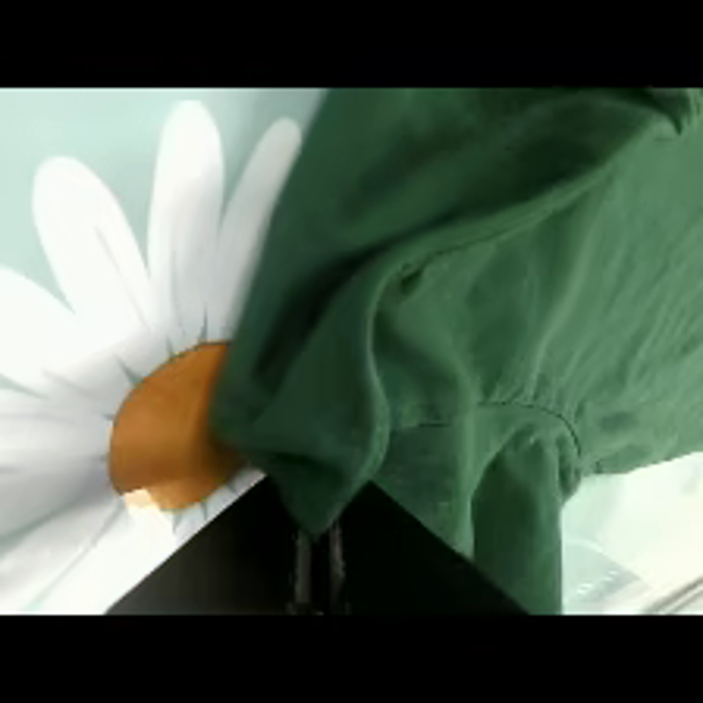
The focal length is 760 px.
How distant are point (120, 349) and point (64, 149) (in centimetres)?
3.4

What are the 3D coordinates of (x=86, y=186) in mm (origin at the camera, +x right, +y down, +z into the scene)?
(-35, -26, 109)

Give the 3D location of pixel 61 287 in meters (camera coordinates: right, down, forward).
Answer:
(-0.040, -0.012, 0.114)

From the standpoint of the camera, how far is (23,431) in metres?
0.121

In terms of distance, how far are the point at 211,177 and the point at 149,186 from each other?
0.036 ft

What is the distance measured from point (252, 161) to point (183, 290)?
0.080ft

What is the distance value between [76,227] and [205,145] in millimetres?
24

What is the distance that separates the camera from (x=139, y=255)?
11.9 cm

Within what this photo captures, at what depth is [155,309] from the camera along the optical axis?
0.125m

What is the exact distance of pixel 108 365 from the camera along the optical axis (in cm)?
12.5

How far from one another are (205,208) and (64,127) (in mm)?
26

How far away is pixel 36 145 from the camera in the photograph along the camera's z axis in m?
0.103

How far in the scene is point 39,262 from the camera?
110 mm

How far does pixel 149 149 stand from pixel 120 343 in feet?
0.105

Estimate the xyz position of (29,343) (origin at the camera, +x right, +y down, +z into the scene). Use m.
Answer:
(-0.045, -0.003, 0.114)

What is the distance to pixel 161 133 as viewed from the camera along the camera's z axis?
0.369ft

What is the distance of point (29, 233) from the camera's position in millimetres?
107

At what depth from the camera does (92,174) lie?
10.9cm
